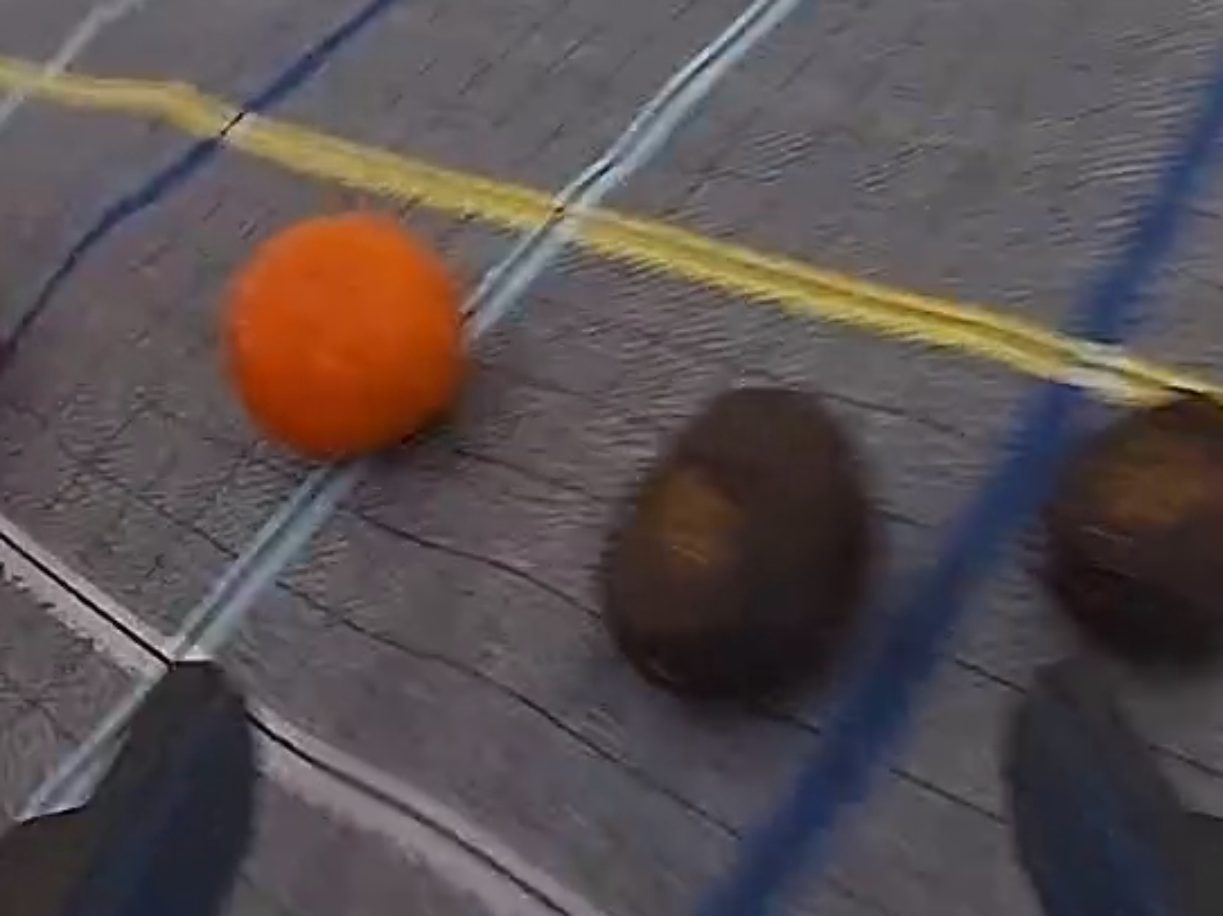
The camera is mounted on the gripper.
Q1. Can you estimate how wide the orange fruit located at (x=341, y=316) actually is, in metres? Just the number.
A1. 0.039

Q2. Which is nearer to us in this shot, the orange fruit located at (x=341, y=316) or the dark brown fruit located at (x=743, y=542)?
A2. dark brown fruit

